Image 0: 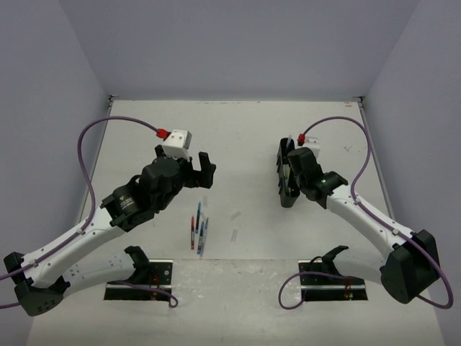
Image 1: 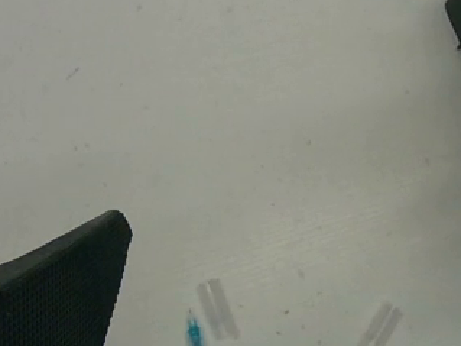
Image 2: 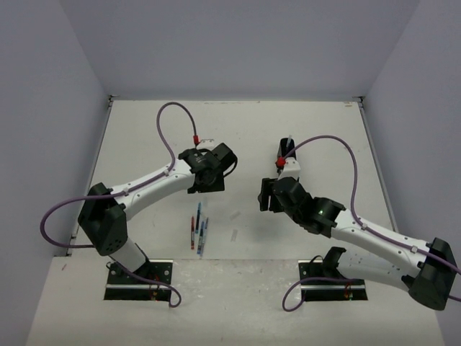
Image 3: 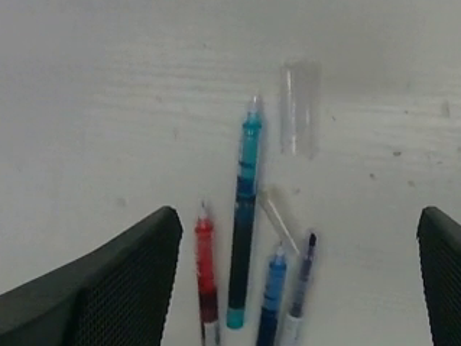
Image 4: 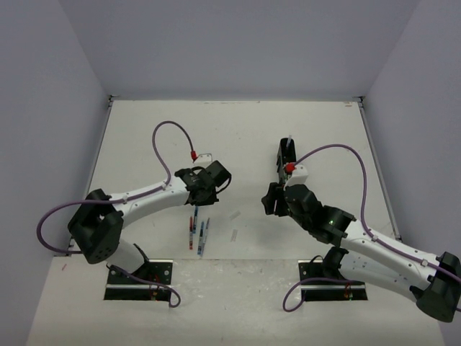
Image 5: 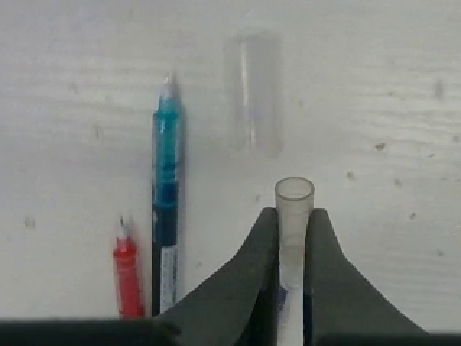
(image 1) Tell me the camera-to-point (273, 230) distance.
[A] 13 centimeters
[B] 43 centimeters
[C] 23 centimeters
B
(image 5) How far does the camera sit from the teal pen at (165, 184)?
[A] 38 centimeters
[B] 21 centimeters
B
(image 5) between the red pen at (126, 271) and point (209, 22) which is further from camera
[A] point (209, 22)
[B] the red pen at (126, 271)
B
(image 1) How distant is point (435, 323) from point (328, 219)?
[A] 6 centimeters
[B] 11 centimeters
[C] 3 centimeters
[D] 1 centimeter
B
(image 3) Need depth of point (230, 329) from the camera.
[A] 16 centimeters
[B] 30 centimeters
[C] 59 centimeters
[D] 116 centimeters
B
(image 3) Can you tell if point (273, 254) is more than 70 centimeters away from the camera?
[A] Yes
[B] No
B
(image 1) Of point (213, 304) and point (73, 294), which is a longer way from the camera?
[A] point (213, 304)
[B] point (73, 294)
A
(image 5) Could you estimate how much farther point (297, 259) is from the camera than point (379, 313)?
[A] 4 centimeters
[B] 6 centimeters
B
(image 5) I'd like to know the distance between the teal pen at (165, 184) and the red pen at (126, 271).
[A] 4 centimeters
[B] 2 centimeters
A
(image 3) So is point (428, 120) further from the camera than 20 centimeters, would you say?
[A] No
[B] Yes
B
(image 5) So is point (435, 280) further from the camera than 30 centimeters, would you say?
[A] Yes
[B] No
B
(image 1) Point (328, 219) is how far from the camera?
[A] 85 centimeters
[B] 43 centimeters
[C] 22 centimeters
B
